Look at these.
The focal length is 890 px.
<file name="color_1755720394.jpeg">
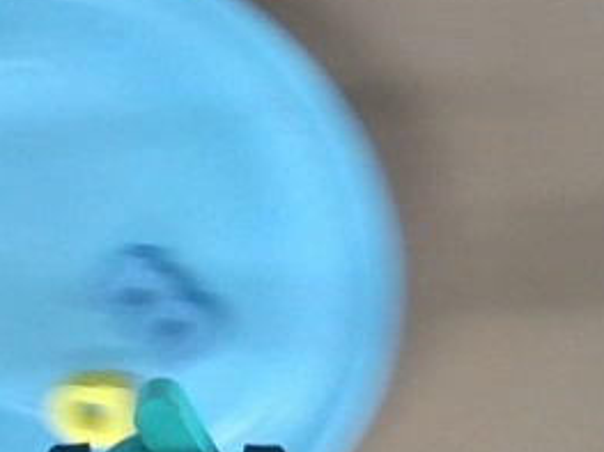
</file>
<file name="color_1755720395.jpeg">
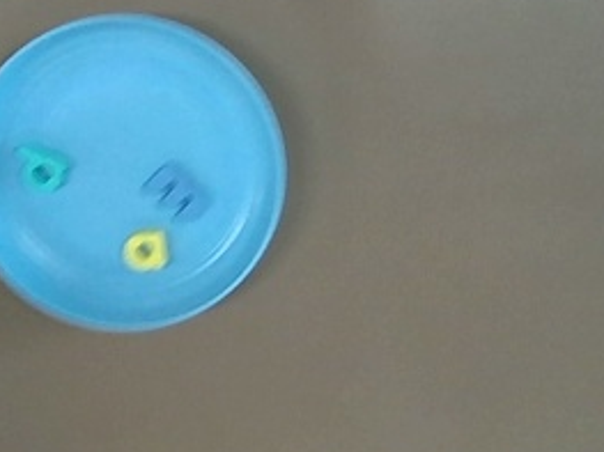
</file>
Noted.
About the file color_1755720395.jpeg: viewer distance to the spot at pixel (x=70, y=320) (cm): 58.4
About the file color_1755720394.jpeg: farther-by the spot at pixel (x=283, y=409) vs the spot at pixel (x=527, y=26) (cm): 3.7
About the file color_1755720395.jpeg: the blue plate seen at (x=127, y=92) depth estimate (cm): 54.6
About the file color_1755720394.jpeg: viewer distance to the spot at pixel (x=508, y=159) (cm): 24.9
